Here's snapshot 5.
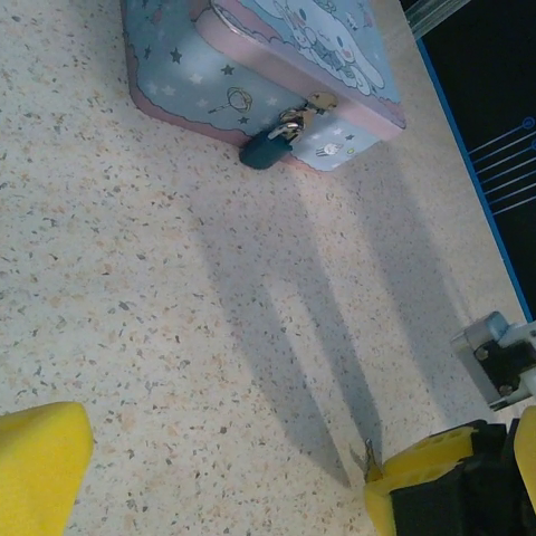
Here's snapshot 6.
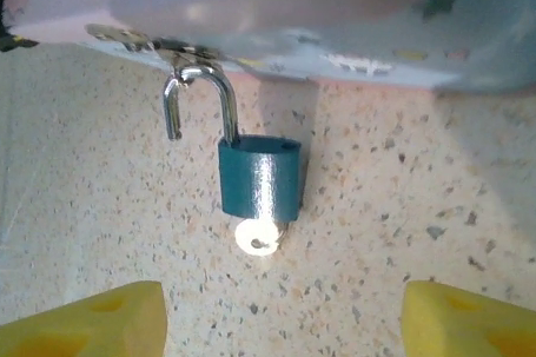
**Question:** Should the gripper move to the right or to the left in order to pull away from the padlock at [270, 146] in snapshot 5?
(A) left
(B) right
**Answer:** (B)

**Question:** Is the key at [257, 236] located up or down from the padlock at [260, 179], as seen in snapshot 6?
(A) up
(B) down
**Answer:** (B)

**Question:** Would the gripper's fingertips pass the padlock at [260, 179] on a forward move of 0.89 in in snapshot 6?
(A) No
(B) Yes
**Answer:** (A)

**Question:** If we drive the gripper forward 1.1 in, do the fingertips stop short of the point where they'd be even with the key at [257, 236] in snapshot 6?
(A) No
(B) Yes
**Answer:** (B)

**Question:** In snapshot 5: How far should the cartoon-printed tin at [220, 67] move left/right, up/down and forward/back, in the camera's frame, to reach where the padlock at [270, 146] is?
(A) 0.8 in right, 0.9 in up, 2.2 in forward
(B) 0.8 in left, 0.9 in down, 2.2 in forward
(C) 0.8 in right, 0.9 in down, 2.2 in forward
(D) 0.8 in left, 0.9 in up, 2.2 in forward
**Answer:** (C)

